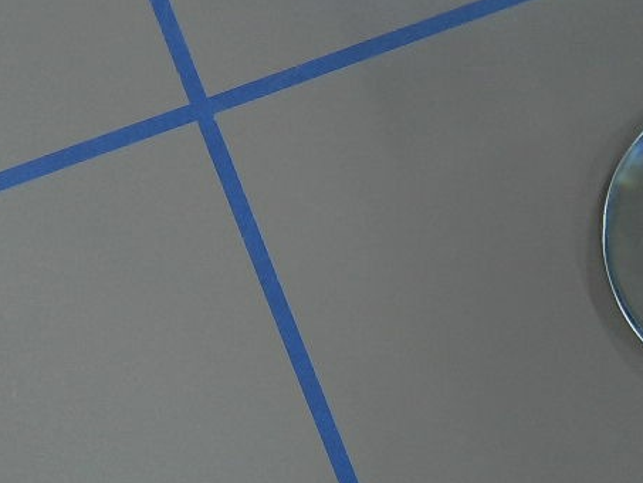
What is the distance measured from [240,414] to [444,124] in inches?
7.82

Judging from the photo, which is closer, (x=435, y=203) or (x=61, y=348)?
(x=61, y=348)

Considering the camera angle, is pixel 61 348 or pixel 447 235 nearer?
pixel 61 348

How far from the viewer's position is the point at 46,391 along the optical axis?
347 mm

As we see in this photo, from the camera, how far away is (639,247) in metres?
0.39

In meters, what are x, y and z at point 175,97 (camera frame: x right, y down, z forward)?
(-0.081, -0.080, 0.365)

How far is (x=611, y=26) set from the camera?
393mm

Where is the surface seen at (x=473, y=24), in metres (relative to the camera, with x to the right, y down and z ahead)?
(0.089, -0.126, 0.385)

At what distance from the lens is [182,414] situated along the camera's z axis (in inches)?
13.90

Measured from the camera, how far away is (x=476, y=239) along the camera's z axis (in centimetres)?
37.6

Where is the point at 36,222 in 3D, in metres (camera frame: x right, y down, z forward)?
(-0.154, -0.010, 0.353)

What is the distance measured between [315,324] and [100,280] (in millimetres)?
119

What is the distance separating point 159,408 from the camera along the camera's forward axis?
35.2 centimetres

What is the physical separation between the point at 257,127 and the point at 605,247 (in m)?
0.21

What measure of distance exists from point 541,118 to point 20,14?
29.9cm

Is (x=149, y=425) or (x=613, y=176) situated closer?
(x=149, y=425)

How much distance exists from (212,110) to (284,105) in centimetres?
4.0

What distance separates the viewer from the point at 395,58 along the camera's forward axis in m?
0.38

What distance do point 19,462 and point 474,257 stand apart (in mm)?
269

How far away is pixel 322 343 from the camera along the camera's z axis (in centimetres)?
36.3

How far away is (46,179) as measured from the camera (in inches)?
13.98
